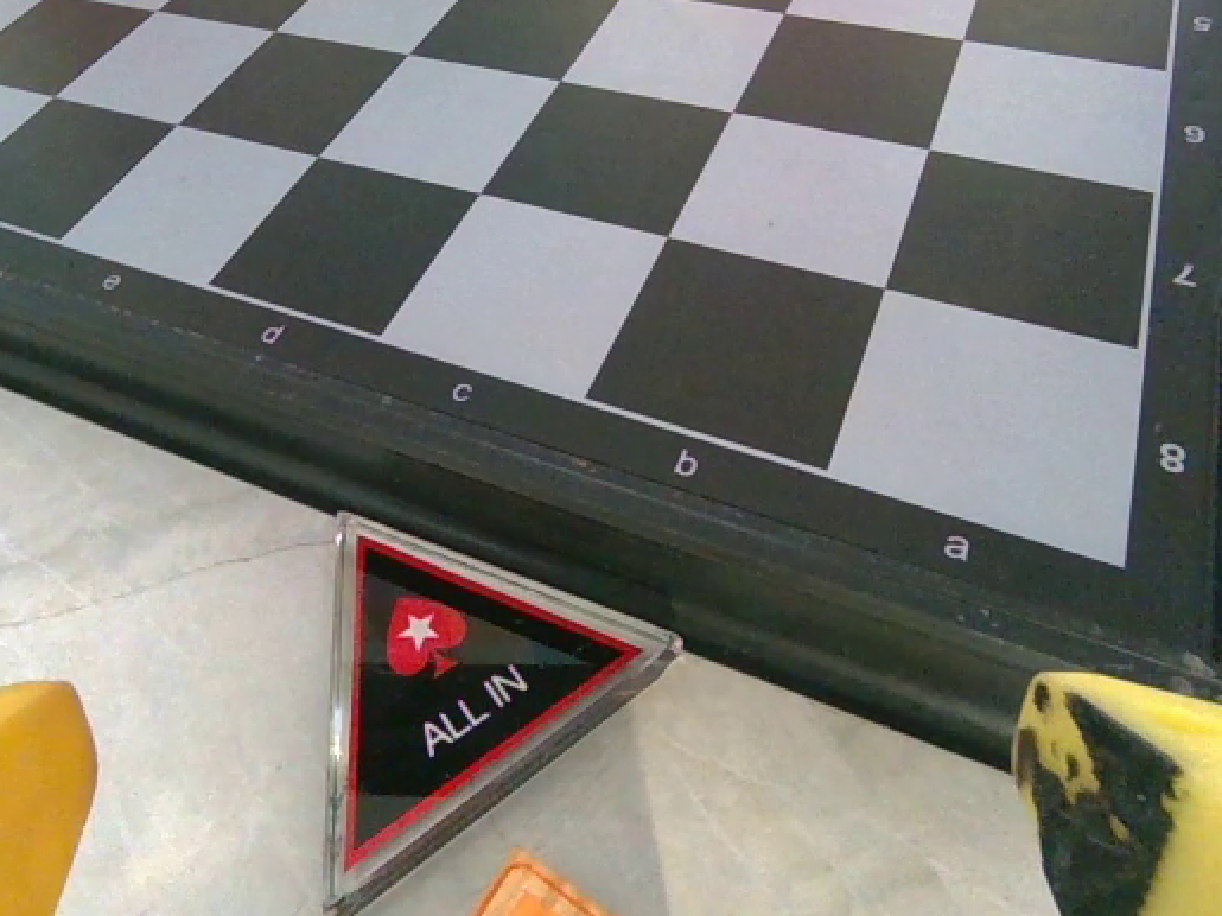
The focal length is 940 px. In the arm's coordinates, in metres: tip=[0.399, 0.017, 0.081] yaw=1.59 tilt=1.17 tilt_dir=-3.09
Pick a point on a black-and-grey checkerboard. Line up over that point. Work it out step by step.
Black-and-grey checkerboard: at (573, 160)
Where the gripper would land: (588, 886)
Offset right in the picture ≈ 0.003 m
Offset up in the picture ≈ 0.125 m
Picture right, in the arm's axes = (cos(yaw), sin(yaw)) = (cos(1.59), sin(1.59)) = (-0.019, 1.000)
Picture up, in the arm's axes = (-sin(yaw), cos(yaw)) = (-1.000, -0.019)
Move = offset right · picture right + offset up · picture up = 0.003 · (-0.019, 1.000) + 0.125 · (-1.000, -0.019) = (-0.125, 0.001) m
Goal = tip + move = (0.399, 0.017) + (-0.125, 0.001) = (0.274, 0.018) m
Distance to move = √((-0.125)² + 0.001²) = 0.125 m
Lined up before the move (within 0.02 m)? 0.125 ≥ 0.02, so no
